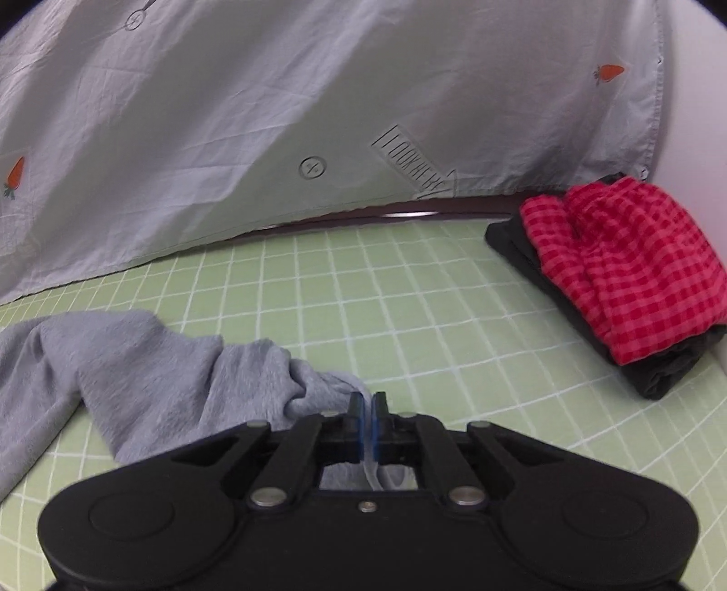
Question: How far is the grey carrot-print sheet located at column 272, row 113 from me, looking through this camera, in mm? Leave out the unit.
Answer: 285

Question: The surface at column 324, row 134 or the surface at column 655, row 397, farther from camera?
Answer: surface at column 324, row 134

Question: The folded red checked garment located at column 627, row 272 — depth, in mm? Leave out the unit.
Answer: 224

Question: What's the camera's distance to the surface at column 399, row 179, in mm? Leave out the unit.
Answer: 373

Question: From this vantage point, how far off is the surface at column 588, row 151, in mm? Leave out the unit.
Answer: 392

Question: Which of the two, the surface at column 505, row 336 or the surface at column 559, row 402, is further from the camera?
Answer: surface at column 505, row 336

